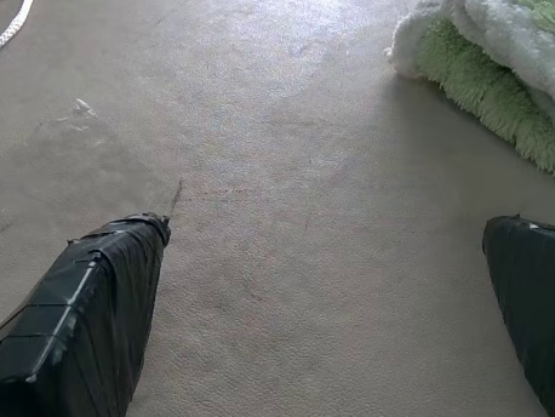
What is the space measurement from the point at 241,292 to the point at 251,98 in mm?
64

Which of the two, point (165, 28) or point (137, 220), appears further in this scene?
point (165, 28)

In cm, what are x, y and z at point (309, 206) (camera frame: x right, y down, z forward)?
(0.8, -0.1, 11.9)

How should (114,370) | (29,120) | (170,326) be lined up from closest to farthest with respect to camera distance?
1. (114,370)
2. (170,326)
3. (29,120)

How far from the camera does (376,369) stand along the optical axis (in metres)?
0.096

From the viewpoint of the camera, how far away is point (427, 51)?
137 mm

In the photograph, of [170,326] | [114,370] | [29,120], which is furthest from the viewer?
[29,120]

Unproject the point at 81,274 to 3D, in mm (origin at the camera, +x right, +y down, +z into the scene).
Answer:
(-28, 9, 69)

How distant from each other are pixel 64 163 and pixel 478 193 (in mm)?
110

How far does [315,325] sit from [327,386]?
0.013m

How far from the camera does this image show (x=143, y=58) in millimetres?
157

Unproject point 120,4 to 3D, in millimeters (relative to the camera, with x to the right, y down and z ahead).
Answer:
(-59, -77, 177)

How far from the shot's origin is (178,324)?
100 mm

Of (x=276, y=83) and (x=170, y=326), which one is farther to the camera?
(x=276, y=83)

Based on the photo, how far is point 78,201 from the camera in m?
0.121

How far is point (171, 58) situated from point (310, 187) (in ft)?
0.231

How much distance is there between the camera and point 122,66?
15.5 cm

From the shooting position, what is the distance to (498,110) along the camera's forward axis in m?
0.129

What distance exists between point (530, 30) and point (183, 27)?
0.369 feet

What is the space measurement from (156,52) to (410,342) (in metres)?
0.121

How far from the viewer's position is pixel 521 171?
12.7cm

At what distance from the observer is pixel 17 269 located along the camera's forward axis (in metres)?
0.110
